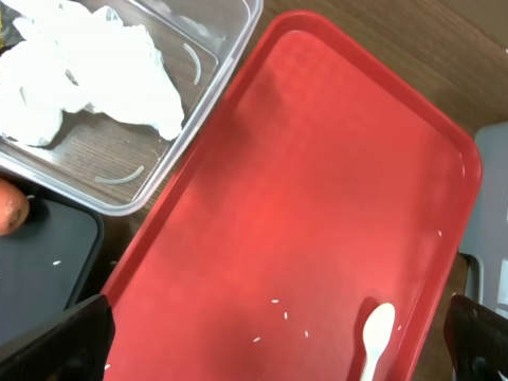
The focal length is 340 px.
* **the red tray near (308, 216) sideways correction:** 2.6 cm right
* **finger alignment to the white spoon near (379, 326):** 9.9 cm right, 20.5 cm down
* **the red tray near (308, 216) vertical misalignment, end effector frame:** 9.9 cm down
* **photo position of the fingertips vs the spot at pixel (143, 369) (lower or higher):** higher
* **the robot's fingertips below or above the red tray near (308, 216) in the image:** below
